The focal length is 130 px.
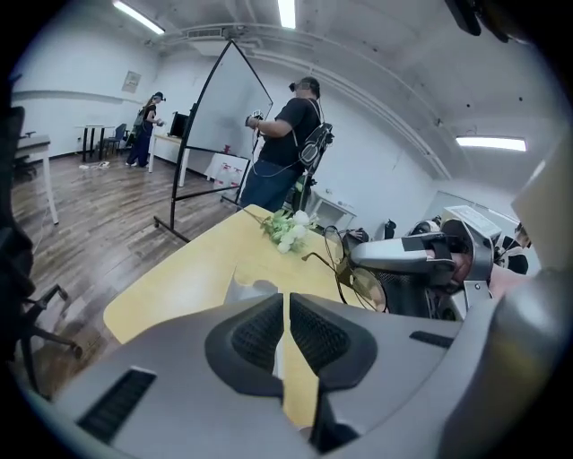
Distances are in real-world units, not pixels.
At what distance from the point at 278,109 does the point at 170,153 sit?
9.413ft

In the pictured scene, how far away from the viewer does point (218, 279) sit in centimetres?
25.1

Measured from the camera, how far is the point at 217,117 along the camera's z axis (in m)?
0.943

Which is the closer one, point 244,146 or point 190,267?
point 190,267

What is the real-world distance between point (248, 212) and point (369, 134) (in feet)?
11.393

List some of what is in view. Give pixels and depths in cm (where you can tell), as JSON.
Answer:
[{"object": "whiteboard", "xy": [229, 99]}, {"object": "case", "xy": [245, 288], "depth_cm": 25.7}, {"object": "glasses", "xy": [351, 268]}]

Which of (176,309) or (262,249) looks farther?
(262,249)

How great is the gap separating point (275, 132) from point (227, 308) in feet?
3.568

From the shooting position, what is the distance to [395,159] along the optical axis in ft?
8.354

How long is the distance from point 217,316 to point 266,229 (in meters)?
0.396

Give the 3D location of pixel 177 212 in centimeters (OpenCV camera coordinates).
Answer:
(-144.7, -22.6, 151.5)

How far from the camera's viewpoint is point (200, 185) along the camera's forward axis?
2.538 metres

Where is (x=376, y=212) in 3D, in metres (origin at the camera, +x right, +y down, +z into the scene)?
(2.240, -0.409, 3.038)

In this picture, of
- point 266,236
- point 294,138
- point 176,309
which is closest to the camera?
point 176,309

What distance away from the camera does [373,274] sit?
124 mm

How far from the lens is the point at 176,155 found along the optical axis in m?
2.599

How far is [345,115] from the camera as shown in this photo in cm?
233.3

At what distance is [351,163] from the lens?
2.742 m
